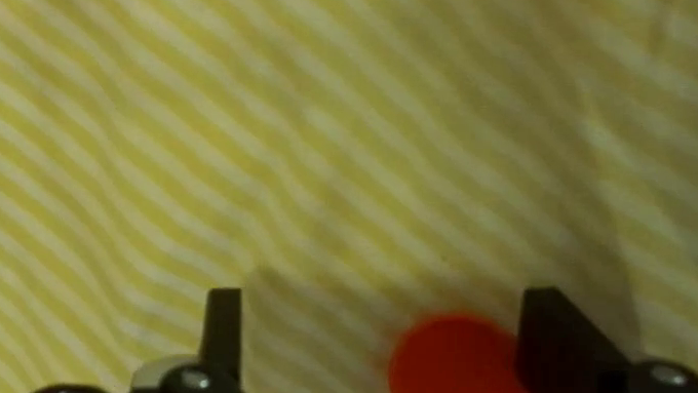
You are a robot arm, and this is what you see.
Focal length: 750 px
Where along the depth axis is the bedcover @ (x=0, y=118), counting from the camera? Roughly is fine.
I'd estimate 19 centimeters.

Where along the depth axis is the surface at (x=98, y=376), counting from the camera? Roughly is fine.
I'd estimate 19 centimeters.

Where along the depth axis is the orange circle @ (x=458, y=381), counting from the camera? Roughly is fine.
I'd estimate 17 centimeters.

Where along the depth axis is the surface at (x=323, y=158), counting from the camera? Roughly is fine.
I'd estimate 18 centimeters.

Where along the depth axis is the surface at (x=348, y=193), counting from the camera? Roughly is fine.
I'd estimate 18 centimeters.

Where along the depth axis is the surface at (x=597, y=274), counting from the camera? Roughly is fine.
I'd estimate 17 centimeters.

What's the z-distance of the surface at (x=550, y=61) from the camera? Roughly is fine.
Looks like 16 centimeters.

